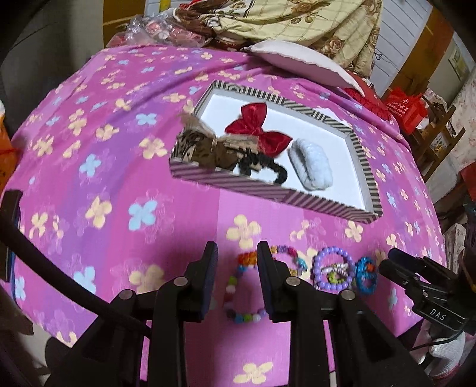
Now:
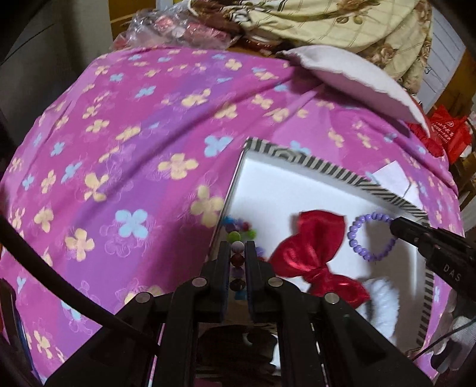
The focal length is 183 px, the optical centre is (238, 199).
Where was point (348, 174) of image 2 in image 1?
[274, 96]
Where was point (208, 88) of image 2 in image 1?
[190, 66]
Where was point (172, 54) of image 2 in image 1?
[161, 50]
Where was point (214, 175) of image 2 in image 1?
[195, 98]
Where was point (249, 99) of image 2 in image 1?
[216, 72]
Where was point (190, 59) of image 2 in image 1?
[176, 53]
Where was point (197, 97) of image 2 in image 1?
[183, 71]
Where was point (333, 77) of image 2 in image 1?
[273, 57]
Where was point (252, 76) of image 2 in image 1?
[219, 61]
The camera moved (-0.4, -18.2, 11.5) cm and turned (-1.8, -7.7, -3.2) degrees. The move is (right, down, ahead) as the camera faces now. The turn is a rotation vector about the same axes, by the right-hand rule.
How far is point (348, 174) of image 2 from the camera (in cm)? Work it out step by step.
Match in image 1: (274, 96)
Lens distortion: too large to triangulate
Depth by eye ≈ 18.8 cm
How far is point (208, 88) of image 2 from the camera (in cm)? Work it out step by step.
Match in image 1: (190, 66)
Lens distortion: too large to triangulate
Depth by eye ≈ 26.5 cm
